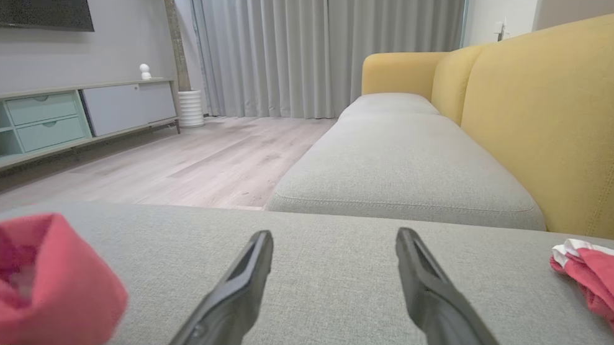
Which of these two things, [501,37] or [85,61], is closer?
[501,37]

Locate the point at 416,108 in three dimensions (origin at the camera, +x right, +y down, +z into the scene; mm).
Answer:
(584, -338, 1654)

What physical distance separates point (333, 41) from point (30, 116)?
9.180 feet

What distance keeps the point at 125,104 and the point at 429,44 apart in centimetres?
295.9

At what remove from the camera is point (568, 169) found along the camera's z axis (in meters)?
0.521

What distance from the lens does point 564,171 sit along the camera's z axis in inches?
20.98

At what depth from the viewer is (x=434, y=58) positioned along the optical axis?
2.559 meters

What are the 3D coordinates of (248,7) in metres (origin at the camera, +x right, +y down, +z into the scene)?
(-0.652, -1.843, 3.745)

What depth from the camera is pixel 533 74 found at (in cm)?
73.2

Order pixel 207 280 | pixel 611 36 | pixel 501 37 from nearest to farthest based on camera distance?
pixel 207 280 → pixel 611 36 → pixel 501 37

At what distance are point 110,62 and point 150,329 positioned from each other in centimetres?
309.3

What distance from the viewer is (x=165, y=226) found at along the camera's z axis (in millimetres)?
421

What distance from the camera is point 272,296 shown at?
26.1 centimetres

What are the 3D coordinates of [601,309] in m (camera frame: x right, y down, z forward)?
(0.232, 0.106, 0.206)

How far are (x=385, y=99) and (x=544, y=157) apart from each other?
154.7cm

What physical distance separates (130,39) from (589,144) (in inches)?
133.65

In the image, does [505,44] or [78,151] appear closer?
[505,44]

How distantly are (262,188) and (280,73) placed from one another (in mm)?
2563

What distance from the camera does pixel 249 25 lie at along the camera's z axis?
12.447 ft

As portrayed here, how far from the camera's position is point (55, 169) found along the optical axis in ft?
7.035

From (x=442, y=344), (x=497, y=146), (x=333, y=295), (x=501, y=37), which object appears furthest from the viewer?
(x=501, y=37)

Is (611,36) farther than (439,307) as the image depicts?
Yes

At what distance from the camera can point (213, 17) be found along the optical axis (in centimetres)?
387.7
